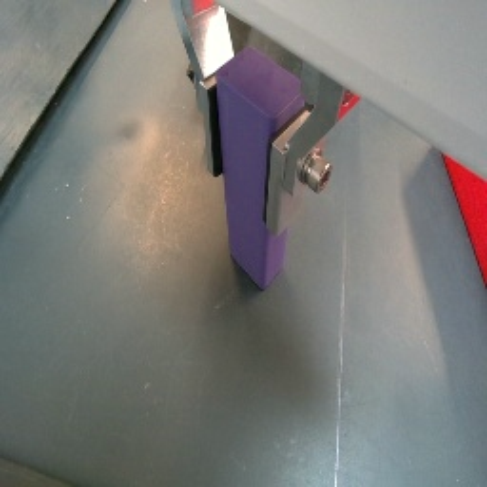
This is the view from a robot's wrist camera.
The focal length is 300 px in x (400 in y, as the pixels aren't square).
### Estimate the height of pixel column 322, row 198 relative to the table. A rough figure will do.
roughly 0 cm

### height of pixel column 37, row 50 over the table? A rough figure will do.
roughly 3 cm

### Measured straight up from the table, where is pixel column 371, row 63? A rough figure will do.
roughly 13 cm

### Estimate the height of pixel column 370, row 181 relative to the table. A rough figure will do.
roughly 0 cm

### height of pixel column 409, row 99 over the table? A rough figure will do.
roughly 13 cm

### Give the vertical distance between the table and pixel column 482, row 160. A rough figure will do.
roughly 13 cm

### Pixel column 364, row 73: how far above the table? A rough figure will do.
roughly 13 cm

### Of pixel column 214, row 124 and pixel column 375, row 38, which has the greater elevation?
pixel column 375, row 38

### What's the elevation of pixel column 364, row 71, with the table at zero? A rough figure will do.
roughly 13 cm

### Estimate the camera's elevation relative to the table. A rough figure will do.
roughly 17 cm

